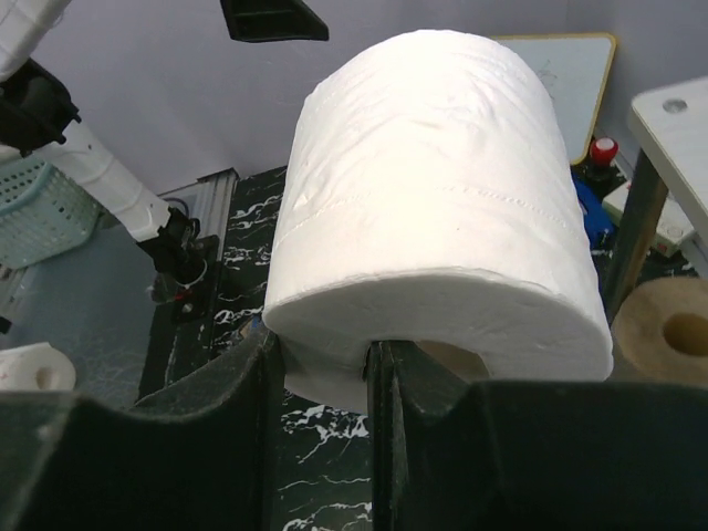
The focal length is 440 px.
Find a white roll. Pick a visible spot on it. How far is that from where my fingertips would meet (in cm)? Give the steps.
Where the fingertips would meet: pixel (331, 318), depth ≈ 14.9 cm
White roll: pixel (443, 200), depth ≈ 10.1 cm
Ahead = object depth − fingertip depth = 10.1 − 14.9 = -4.8 cm
Right of the fingertips ≈ 2.9 cm
Down from the fingertips ≈ -3.3 cm
Straight-line distance = √(ahead² + right² + down²) = √((-4.8)² + 2.9² + (-3.3)²) = 6.5 cm
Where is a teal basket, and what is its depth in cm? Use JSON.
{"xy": [45, 205], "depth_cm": 92.1}
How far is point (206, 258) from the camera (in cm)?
82.9
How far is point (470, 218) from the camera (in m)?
0.10
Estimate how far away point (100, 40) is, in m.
0.78
